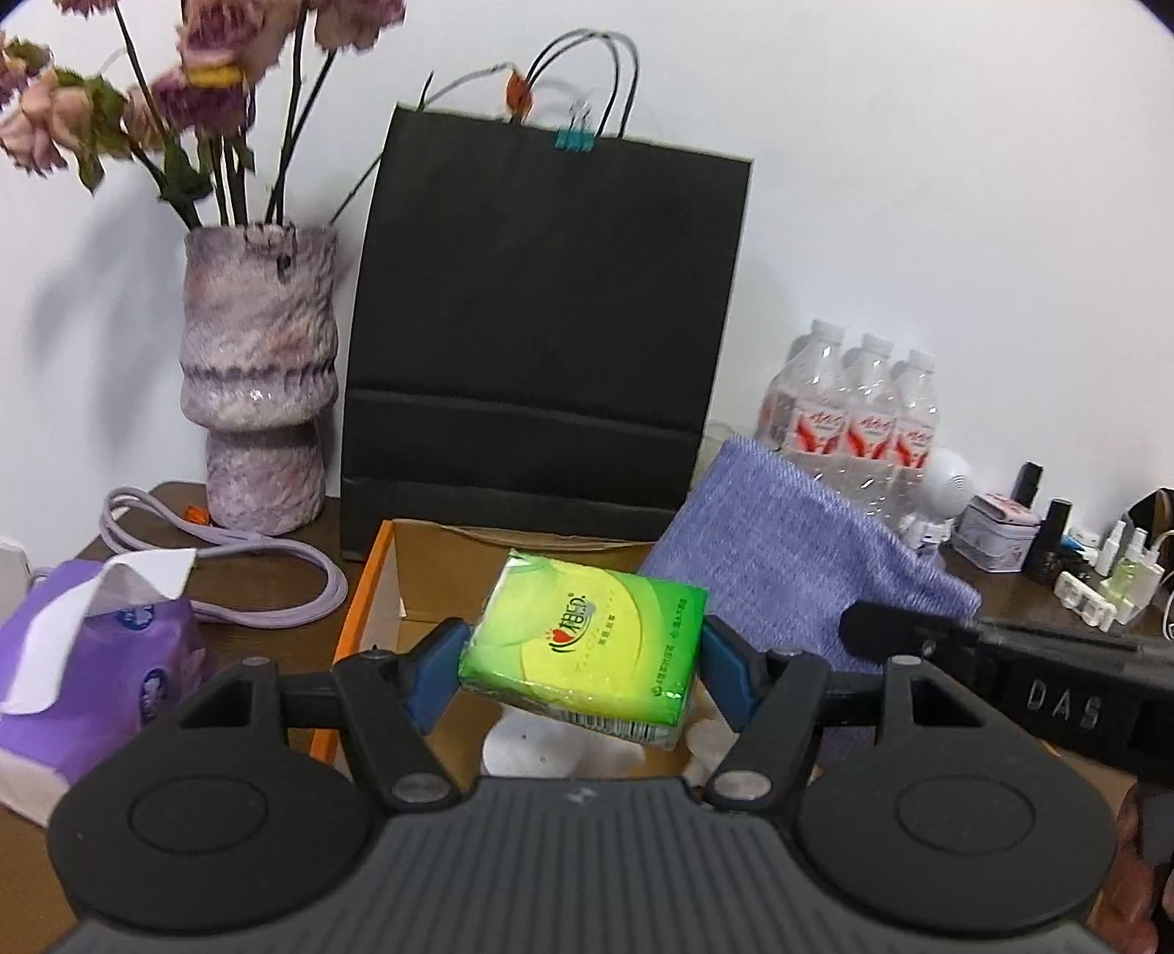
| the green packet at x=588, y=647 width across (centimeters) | 6 |
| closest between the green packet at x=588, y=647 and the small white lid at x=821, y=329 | green packet |
